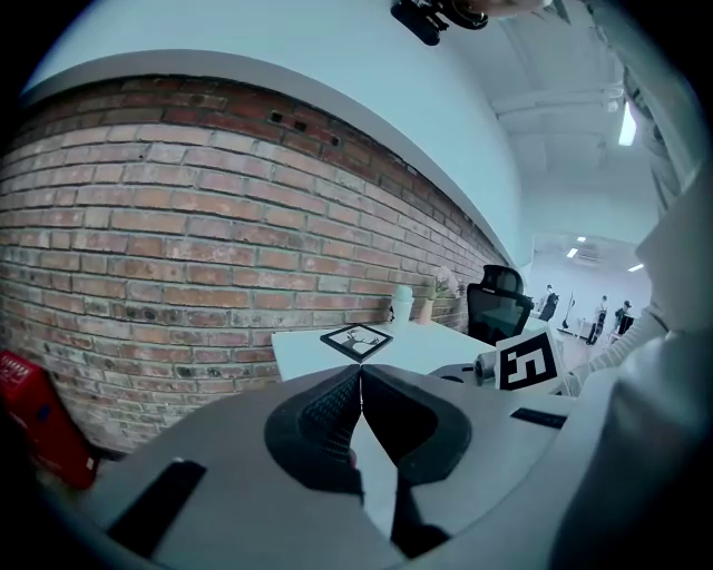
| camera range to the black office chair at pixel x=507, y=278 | 79.9 centimetres |
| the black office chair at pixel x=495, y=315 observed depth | 90.9 centimetres |
